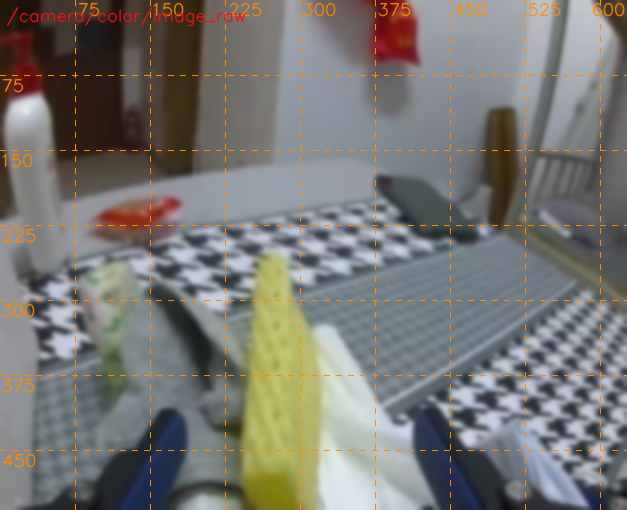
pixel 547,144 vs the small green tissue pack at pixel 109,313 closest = small green tissue pack at pixel 109,313
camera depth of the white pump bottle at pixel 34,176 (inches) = 9.0
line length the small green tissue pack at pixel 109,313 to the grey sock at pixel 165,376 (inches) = 1.5
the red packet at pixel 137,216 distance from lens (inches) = 12.6
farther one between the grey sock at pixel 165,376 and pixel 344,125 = pixel 344,125
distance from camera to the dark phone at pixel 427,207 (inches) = 17.3
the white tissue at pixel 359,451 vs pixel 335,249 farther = pixel 335,249
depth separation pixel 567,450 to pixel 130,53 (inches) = 110.7
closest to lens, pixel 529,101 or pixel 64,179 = pixel 529,101
